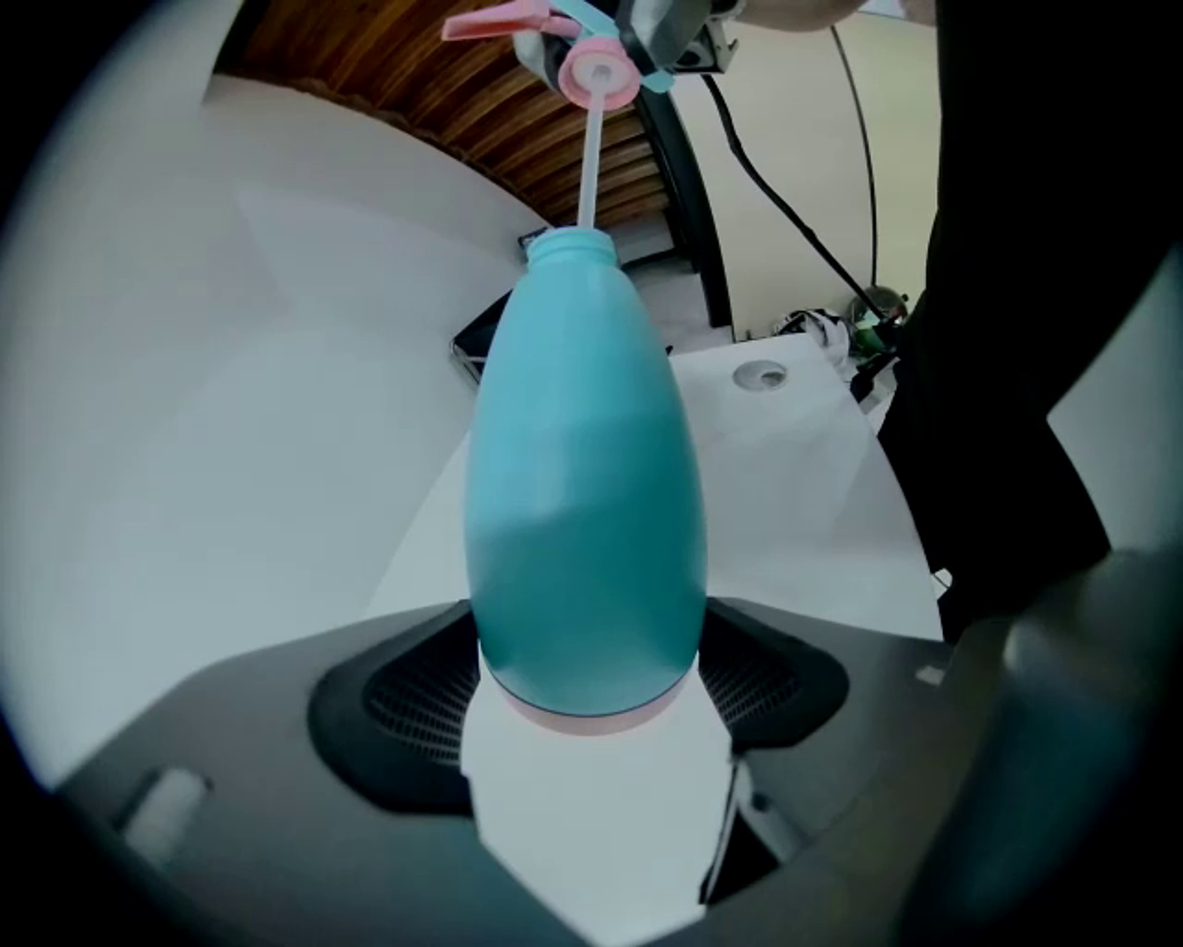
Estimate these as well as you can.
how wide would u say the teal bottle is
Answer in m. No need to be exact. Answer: 0.06 metres.
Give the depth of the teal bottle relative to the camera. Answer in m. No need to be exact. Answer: 0.06 metres.
